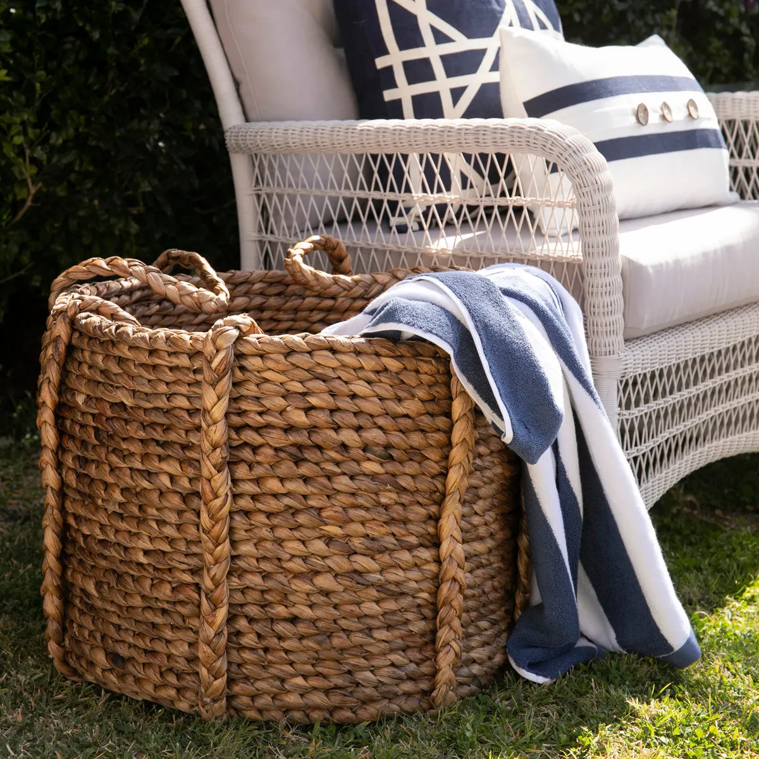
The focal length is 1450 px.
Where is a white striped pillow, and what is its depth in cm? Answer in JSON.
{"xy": [614, 122], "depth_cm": 219.5}
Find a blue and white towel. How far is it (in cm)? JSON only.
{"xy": [558, 458], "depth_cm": 177.1}
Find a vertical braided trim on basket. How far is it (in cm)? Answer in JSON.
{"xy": [216, 510], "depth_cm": 163.5}
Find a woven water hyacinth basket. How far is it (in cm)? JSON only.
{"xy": [266, 496], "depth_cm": 165.1}
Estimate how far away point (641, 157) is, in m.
2.21
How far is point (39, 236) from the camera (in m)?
2.63
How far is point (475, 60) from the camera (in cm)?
229.8
